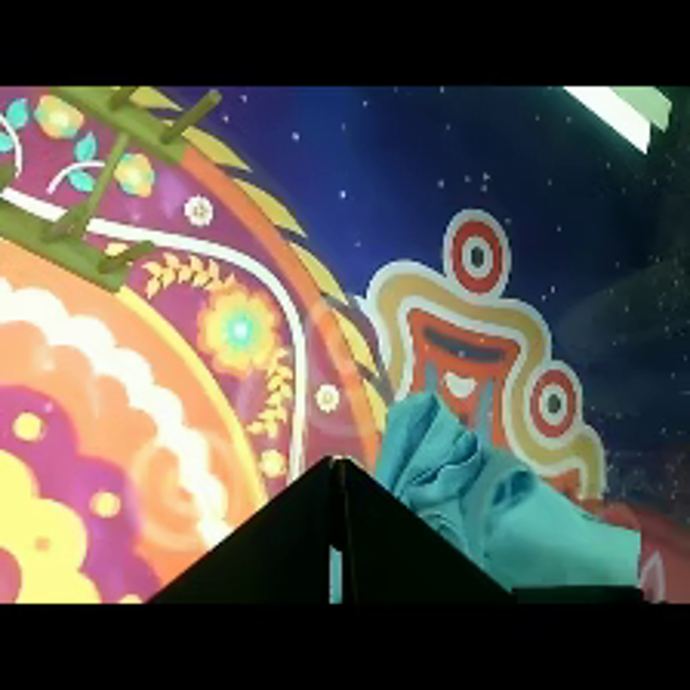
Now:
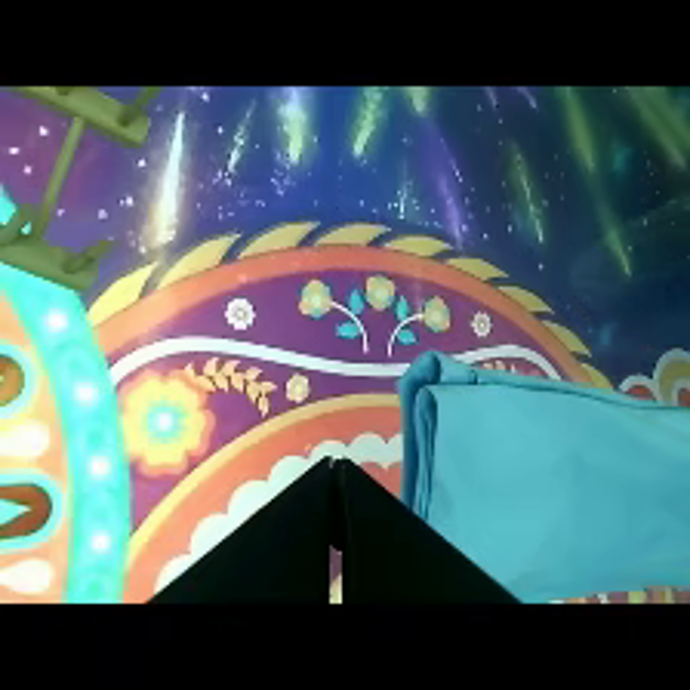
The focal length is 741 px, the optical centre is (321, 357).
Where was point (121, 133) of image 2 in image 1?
[161, 152]
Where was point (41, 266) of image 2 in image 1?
[78, 264]
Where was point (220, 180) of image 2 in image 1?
hidden
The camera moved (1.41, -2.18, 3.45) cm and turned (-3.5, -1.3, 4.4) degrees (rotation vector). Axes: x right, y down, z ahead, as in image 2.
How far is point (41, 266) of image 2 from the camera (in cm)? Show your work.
Same point in image 1: (78, 264)
Lens distortion: small
Without the rotation = (78, 264) rotated by (3.5, 1.3, -4.4) degrees = (86, 237)
Shift in x = 86 - 41 = 45 px
Pixels from centre = 86 - 321 = -235 px
Depth = (focal length × move right - pixels from centre × move ahead) / shift = (741 × 1.41 - (-235) × 3.45) / 45 = (1044.81 - (-810.75)) / 45 = 1855.56 / 45 = 41.2 cm
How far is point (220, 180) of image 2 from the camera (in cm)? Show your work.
Same point in image 1: hidden, so can't triangulate
Depth by eye ≈ 46.3 cm
